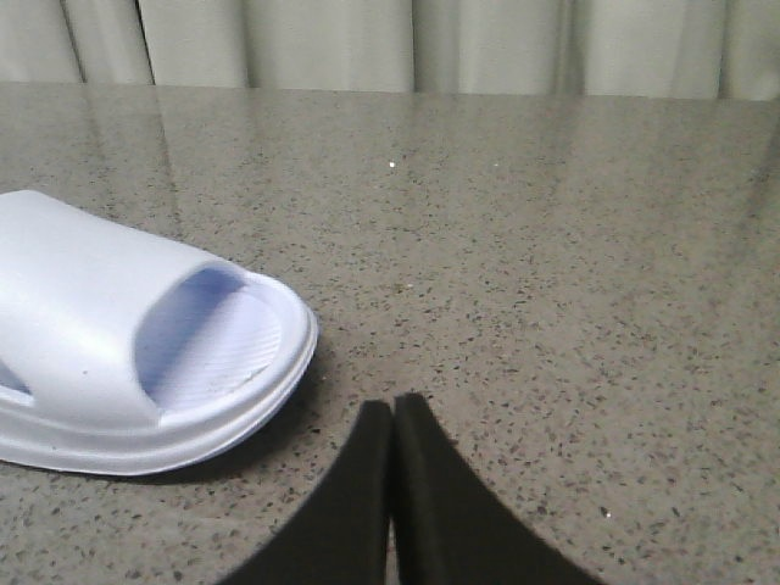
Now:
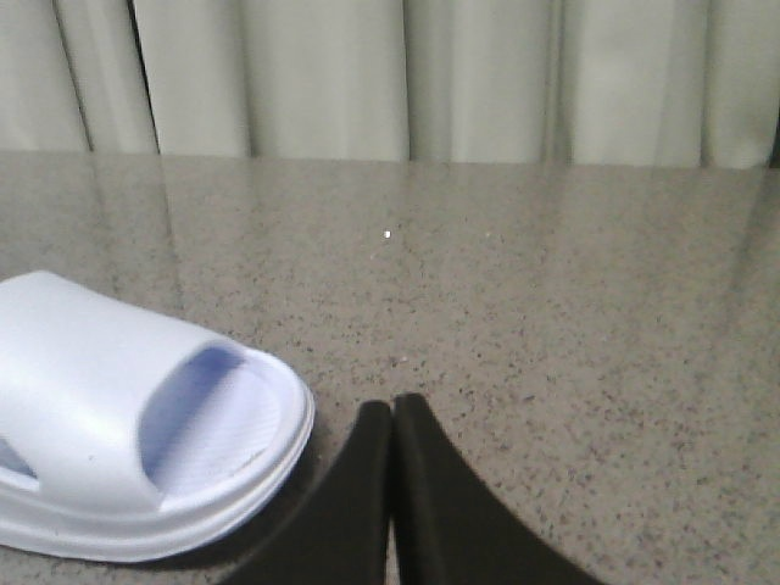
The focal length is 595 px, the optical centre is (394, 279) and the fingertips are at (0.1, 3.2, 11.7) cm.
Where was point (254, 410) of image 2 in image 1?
[255, 331]
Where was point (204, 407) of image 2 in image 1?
[203, 328]
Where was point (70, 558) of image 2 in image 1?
[69, 472]
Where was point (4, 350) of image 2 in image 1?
out of view
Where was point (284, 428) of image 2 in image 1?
[286, 348]
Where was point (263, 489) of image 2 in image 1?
[265, 406]
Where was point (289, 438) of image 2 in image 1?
[291, 357]
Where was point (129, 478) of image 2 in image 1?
[126, 393]
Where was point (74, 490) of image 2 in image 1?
[70, 405]
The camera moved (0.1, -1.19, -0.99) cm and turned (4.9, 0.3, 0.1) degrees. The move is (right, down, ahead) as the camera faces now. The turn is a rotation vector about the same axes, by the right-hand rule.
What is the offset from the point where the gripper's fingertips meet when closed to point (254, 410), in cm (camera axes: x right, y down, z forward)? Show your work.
Same point in image 1: (255, 331)
Lens distortion: small
Without the rotation = (255, 331) rotated by (-4.9, -0.3, -0.1) degrees = (250, 383)
Parallax in y = 383 - 410 = -27 px
Pixels from centre = 383 - 279 = 104 px
Depth = (focal length × move down - pixels from centre × move ahead) / parallax = (595 × (-1.19) - 104 × (-0.99)) / (-27) = (-708.05 - (-102.96)) / (-27) = -605.09 / (-27) = 22.4 cm
Right of the camera = (x - centre x) × depth / focal length = (254 - 394) × 22.4 / 595 = -5.3 cm
Down from the camera = (y - centre y) × depth / focal length = (410 - 279) × 22.4 / 595 = 4.9 cm
Offset = (right, down, depth) - fingertips = (-5.3, 4.9, 22.4) - (0.1, 3.2, 11.7) = (-5.4, 1.7, 10.7) cm
Is that point where the fingertips would close? no
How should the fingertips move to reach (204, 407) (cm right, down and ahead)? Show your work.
Same point in image 1: (203, 328)
Lens distortion: small
Without the rotation = (203, 328) rotated by (-4.9, -0.3, -0.1) degrees = (198, 380)
Parallax in y = 380 - 407 = -27 px
Pixels from centre = 380 - 279 = 101 px
Depth = (focal length × move down - pixels from centre × move ahead) / parallax = (595 × (-1.19) - 101 × (-0.99)) / (-27) = (-708.05 - (-99.99)) / (-27) = -608.06 / (-27) = 22.5 cm
Right of the camera = (x - centre x) × depth / focal length = (204 - 394) × 22.5 / 595 = -7.2 cm
Down from the camera = (y - centre y) × depth / focal length = (407 - 279) × 22.5 / 595 = 4.8 cm
Offset = (right, down, depth) - fingertips = (-7.2, 4.8, 22.5) - (0.1, 3.2, 11.7) = (-7.3, 1.6, 10.8) cm
Is that point where the fingertips would close? no
